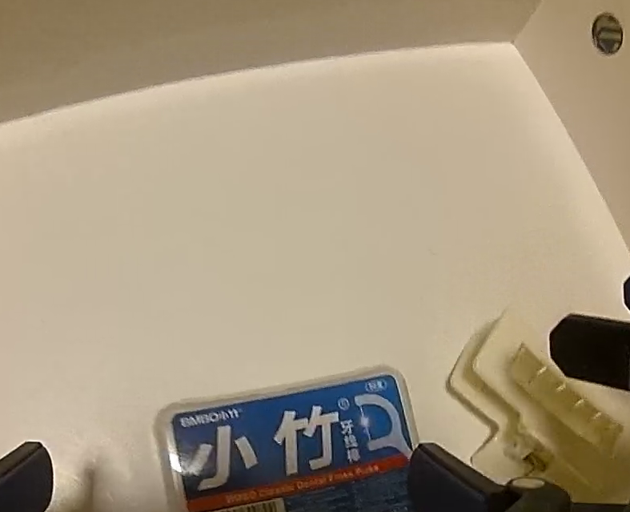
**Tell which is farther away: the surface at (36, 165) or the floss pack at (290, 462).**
surface at (36, 165)

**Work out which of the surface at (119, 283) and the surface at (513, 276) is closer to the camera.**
surface at (119, 283)

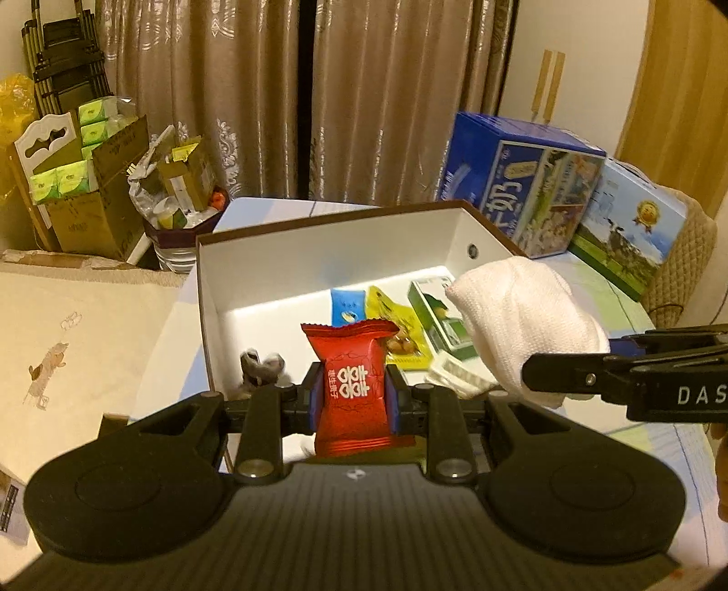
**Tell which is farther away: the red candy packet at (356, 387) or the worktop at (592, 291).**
worktop

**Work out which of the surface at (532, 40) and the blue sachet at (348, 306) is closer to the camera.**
blue sachet at (348, 306)

